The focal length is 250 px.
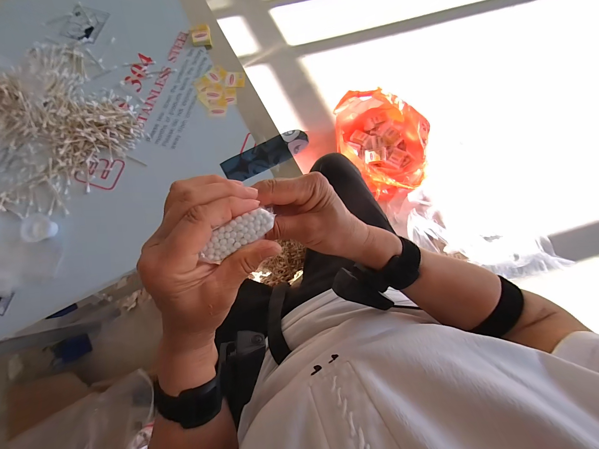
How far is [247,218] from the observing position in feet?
0.58

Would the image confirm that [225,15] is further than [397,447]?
Yes

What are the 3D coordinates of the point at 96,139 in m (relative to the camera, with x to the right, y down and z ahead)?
(-0.419, -0.175, 0.523)

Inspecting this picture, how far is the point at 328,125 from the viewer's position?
1.03m

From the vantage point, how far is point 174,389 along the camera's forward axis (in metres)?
0.20

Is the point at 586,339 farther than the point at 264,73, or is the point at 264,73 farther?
the point at 264,73

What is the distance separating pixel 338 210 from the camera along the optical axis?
0.23 metres

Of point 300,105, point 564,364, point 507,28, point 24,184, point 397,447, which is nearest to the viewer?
point 397,447

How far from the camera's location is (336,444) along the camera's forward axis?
14.7cm

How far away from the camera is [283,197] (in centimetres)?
21.9

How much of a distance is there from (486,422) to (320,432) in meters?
0.09

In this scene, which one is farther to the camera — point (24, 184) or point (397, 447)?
point (24, 184)

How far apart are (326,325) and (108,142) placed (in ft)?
1.86

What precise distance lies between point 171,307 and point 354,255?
0.16m

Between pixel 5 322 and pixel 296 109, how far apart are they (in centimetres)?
105.4

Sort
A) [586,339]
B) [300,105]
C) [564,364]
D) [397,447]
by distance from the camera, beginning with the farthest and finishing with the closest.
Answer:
[300,105] → [586,339] → [564,364] → [397,447]

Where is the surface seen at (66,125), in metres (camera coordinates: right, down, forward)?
(-0.483, -0.205, 0.526)

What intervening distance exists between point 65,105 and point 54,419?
848 millimetres

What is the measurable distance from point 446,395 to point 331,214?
0.480ft

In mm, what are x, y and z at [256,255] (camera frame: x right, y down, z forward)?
(-31, 22, 181)

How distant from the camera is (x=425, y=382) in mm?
155

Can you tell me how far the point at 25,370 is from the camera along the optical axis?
844 mm

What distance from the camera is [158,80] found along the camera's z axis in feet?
1.89
